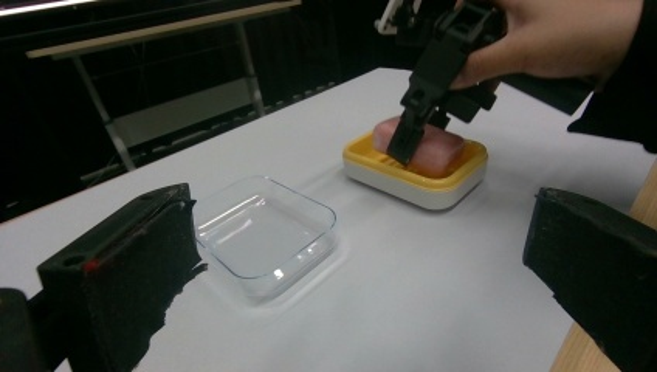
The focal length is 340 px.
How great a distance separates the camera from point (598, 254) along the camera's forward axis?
0.223ft

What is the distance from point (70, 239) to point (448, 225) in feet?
1.235

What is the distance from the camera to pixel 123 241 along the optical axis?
0.065 m

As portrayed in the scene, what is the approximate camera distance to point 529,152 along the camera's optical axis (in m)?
0.374

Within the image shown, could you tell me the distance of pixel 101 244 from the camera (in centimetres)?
6.1

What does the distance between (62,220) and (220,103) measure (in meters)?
1.675

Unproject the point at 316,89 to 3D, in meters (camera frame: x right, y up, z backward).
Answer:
(-0.086, 0.706, -2.445)

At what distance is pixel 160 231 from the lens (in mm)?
75

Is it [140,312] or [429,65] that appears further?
[429,65]

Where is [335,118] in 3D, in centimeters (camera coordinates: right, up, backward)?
(1.1, 10.8, -53.6)

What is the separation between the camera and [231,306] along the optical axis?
0.249m

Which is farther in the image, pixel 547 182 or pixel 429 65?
pixel 547 182

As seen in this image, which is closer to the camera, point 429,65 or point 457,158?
point 429,65

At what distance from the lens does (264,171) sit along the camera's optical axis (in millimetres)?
418

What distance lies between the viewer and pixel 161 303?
7.6 centimetres

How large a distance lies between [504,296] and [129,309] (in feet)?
0.755

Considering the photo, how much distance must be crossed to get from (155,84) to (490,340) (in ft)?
6.887

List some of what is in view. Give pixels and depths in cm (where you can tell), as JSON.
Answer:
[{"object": "soap", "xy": [434, 148], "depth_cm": 30.0}, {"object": "clear container", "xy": [265, 233]}, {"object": "dish", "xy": [419, 186], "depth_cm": 29.8}]
